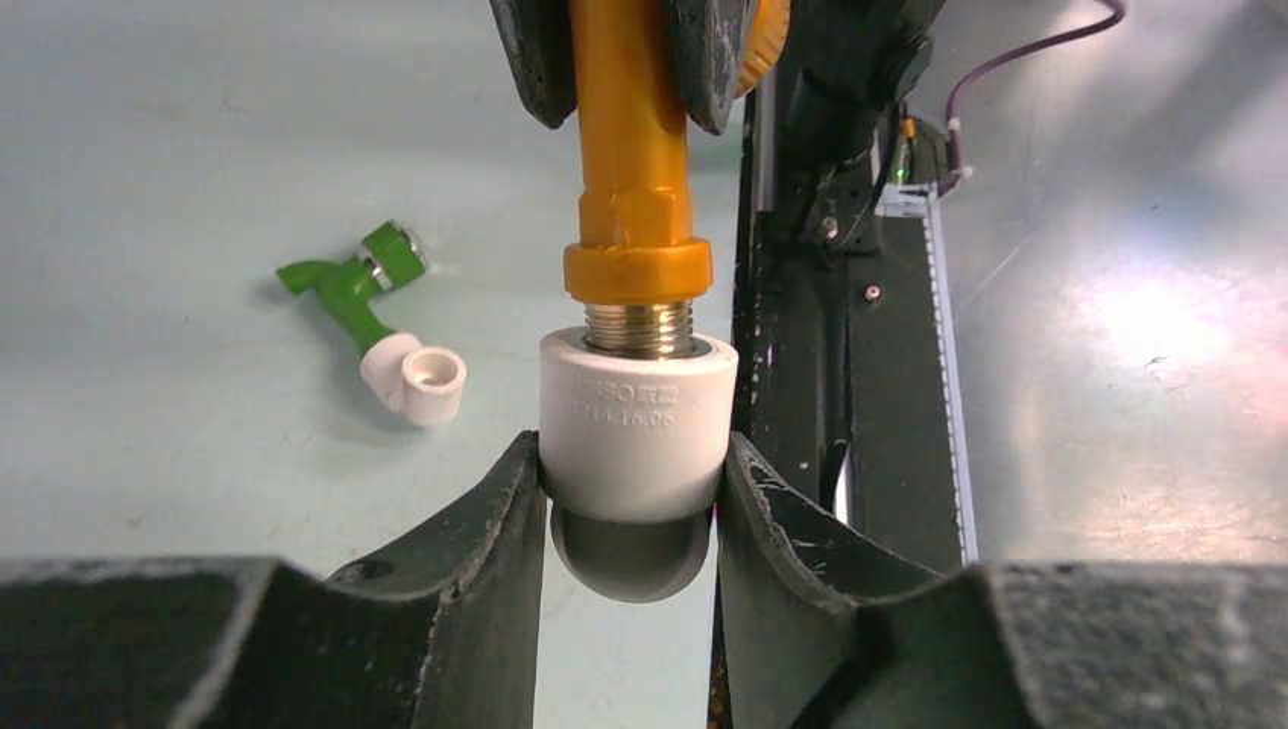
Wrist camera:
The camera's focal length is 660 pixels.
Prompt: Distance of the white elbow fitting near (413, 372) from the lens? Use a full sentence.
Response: From where the picture was taken, the white elbow fitting near (413, 372) is about 0.354 m away.

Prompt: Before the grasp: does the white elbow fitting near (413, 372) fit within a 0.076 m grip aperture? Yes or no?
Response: Yes

